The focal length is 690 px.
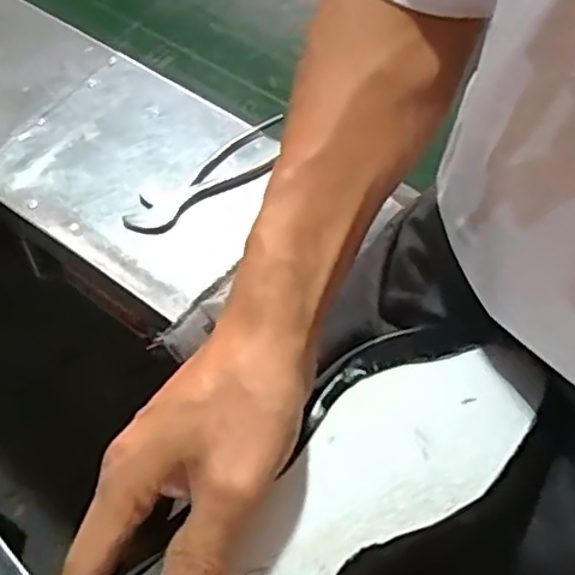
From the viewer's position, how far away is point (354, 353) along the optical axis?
1.224ft

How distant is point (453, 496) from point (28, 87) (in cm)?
59.4

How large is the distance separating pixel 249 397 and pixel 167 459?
1.64 inches

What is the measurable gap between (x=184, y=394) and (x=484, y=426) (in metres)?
0.158

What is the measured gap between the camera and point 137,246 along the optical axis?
25.32 inches

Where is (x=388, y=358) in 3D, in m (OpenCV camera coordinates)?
(0.050, 0.033, 0.374)

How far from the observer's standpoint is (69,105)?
70.1cm

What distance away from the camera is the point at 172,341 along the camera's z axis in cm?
57.8

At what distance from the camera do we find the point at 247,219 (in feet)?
2.273

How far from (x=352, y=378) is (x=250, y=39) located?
1.857ft

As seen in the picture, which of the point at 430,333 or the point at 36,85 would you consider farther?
the point at 36,85

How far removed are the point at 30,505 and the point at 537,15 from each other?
115.6 centimetres

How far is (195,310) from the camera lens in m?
0.587

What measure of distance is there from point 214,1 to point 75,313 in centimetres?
71.6

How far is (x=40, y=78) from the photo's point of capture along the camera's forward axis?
713 mm

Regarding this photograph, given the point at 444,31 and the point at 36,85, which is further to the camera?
the point at 36,85

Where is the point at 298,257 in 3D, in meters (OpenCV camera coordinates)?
(0.004, -0.016, 0.321)

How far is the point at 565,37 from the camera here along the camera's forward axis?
27.1 cm

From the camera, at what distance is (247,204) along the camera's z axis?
27.02 inches

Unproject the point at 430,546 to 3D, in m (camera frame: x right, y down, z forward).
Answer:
(0.062, 0.113, 0.345)
